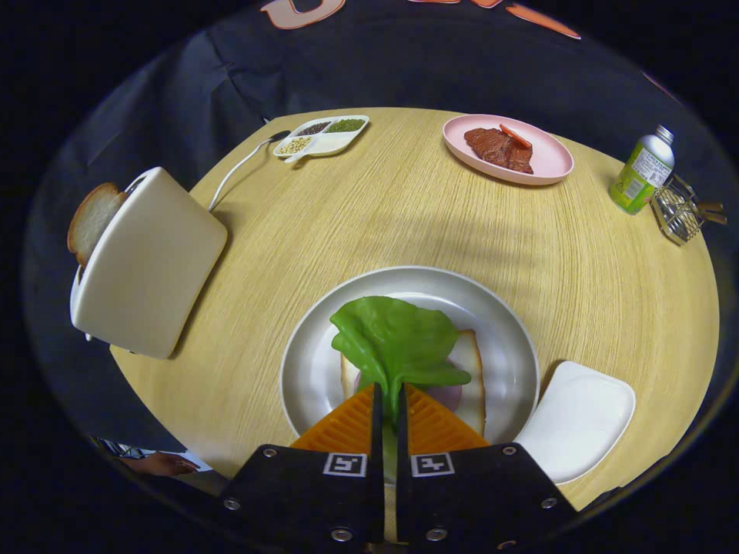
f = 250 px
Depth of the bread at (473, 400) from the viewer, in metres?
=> 0.160 metres.
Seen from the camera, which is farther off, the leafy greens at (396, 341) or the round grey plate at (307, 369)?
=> The round grey plate.
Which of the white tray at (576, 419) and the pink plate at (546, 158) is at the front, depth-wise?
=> The white tray.
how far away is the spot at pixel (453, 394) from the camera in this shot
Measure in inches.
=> 6.3 inches.
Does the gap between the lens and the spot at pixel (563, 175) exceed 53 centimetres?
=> No.
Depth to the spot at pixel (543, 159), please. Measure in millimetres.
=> 282 millimetres.
